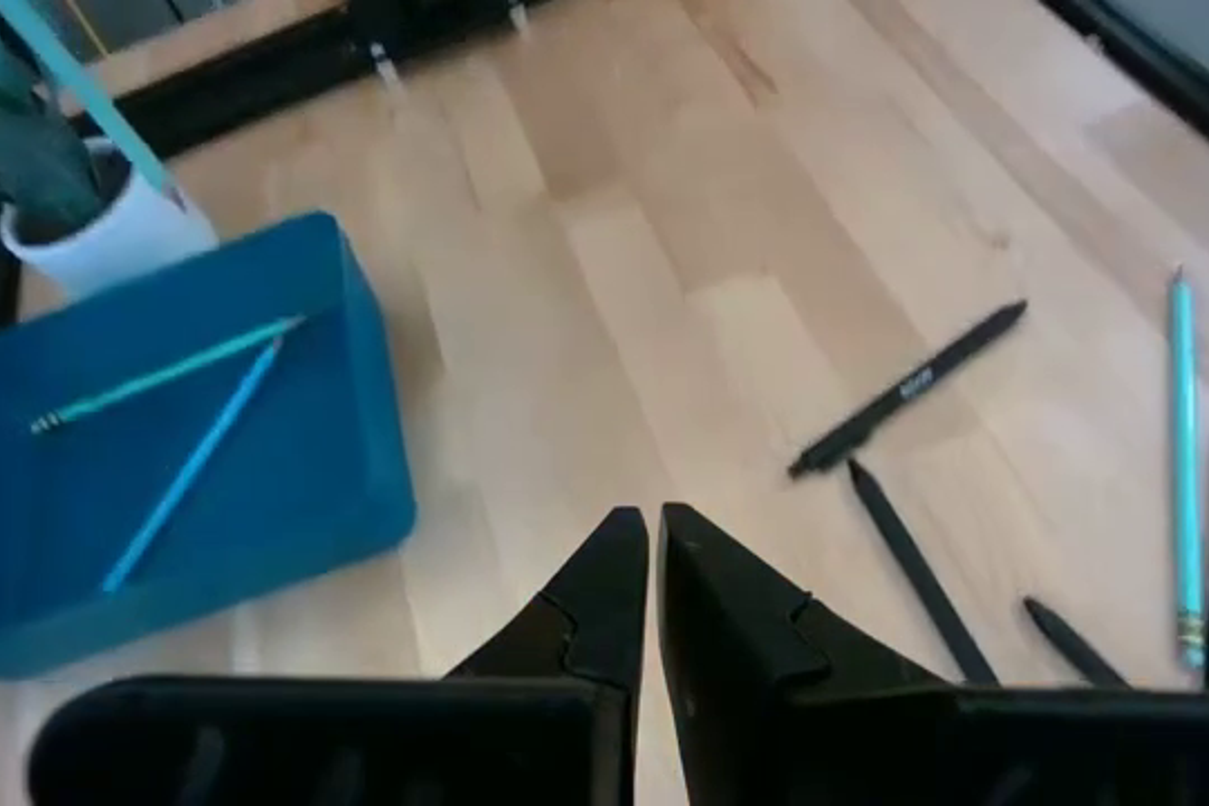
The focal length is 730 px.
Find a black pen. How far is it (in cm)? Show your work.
Location: (849, 435)
Edges: (792, 478), (1025, 303)
Apparent size = √((1025 − 792)² + (478 − 303)²) = 291 px
True size ≈ 14.4 cm
Depth = focal length × true size ÷ apparent size = 730 × 14.4 ÷ 291 = 36.1 cm
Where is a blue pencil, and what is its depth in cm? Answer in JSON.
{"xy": [1183, 298], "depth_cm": 33.7}
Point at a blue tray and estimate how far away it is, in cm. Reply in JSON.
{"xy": [19, 507], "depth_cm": 42.4}
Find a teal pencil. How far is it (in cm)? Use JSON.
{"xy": [276, 327], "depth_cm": 44.4}
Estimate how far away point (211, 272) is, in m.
0.406
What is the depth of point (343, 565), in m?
0.364
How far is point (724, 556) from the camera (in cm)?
8.4
